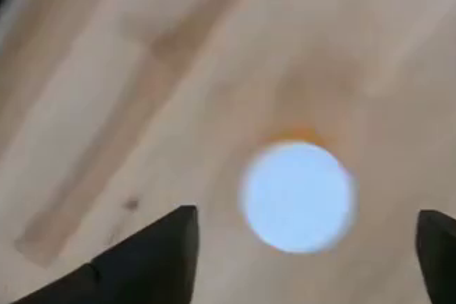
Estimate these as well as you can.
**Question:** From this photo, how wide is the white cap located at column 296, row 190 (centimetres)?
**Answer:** About 4.7 centimetres, judging by the image.

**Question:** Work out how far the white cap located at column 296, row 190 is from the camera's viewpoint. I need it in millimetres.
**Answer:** I'd say 180 millimetres.

